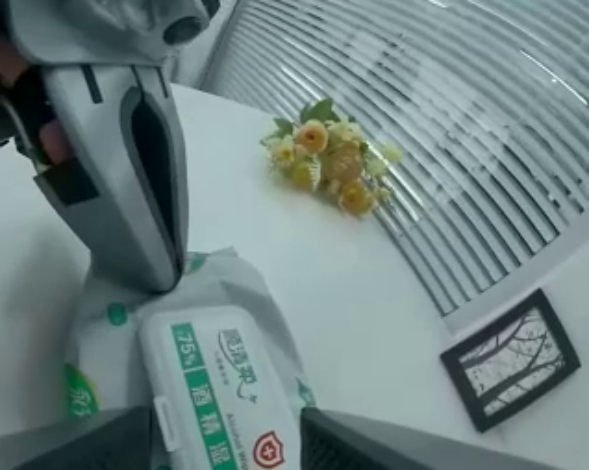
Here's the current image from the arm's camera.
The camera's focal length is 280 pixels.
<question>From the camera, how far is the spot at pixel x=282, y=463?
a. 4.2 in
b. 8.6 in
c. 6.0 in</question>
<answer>a</answer>
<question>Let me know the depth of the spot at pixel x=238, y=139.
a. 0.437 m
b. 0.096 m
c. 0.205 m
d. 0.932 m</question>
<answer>a</answer>
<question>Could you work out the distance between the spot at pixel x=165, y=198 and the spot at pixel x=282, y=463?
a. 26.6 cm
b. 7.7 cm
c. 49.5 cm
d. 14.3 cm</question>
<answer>d</answer>
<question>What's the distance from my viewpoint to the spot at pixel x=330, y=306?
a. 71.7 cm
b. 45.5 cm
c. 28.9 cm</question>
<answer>c</answer>
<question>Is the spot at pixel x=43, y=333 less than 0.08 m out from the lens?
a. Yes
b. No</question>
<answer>b</answer>
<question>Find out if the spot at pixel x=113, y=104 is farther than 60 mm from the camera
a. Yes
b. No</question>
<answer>a</answer>
